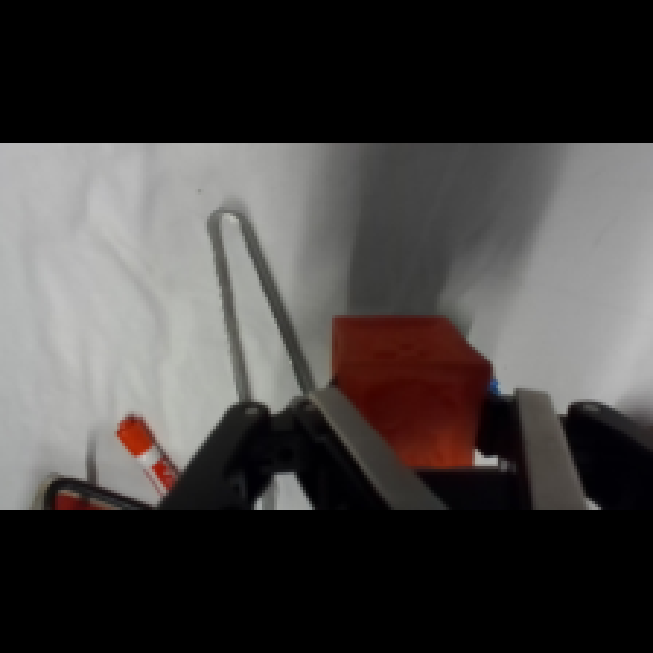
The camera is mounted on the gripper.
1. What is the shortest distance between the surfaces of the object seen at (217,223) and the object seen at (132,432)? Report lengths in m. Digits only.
0.080
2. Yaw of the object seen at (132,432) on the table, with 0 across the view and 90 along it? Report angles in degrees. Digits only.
63
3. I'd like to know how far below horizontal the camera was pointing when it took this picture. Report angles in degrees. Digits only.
73
